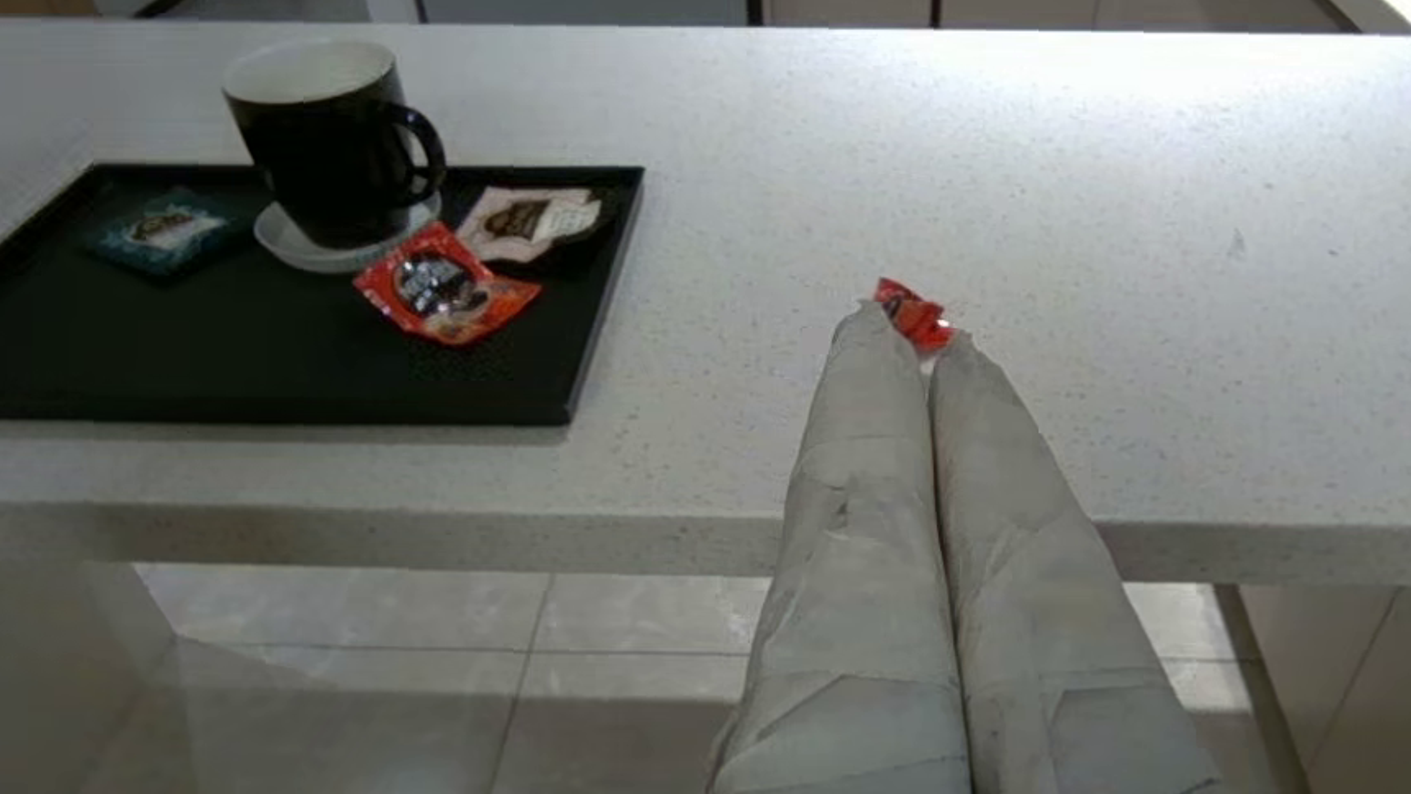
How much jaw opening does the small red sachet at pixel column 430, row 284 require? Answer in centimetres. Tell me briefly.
About 7.2 cm.
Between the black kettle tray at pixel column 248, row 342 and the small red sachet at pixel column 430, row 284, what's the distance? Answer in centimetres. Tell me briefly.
They're about 9.6 cm apart.
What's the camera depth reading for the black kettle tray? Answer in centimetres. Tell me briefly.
The camera is 54.6 cm from the black kettle tray.
